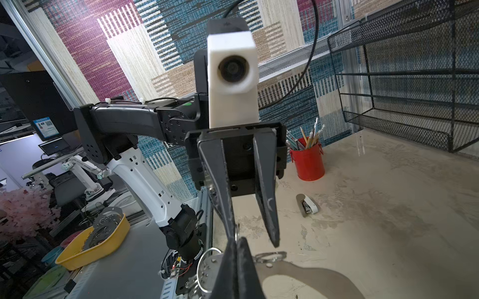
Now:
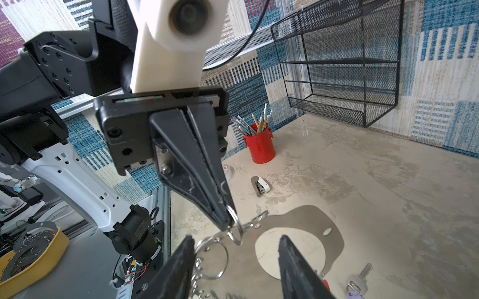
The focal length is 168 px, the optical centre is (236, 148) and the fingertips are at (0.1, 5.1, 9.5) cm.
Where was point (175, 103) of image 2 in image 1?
[239, 133]
